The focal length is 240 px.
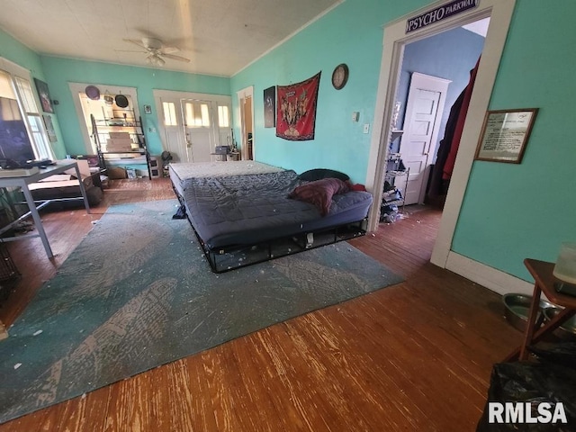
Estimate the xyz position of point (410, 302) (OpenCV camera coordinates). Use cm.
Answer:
(91, 64, 178)

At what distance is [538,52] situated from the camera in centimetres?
152

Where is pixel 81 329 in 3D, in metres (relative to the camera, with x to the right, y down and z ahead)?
(-1.28, 0.71, 1.50)

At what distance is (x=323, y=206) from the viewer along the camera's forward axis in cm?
237

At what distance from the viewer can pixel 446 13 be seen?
74.0 inches

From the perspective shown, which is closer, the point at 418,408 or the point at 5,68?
the point at 418,408

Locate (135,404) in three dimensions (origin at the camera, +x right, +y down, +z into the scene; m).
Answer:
(-0.70, 0.86, 1.10)

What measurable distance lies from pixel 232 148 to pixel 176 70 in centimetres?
222

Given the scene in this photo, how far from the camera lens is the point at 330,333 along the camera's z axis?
4.95 ft

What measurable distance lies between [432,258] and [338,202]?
3.40ft

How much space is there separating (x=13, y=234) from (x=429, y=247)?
15.5ft

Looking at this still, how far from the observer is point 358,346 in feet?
4.64

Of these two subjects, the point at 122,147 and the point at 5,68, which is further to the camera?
the point at 122,147

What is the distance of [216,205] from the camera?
2.36m

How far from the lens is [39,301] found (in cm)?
172

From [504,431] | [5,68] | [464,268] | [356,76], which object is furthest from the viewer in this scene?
[5,68]

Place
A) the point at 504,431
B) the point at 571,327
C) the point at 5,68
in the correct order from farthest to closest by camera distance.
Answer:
the point at 5,68, the point at 571,327, the point at 504,431

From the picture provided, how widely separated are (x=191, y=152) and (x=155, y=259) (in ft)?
16.8

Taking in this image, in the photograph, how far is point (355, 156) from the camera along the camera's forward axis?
2969 millimetres

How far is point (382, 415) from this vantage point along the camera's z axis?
1.08 metres

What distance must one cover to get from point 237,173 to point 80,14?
2843 mm

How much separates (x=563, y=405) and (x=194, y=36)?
5122mm
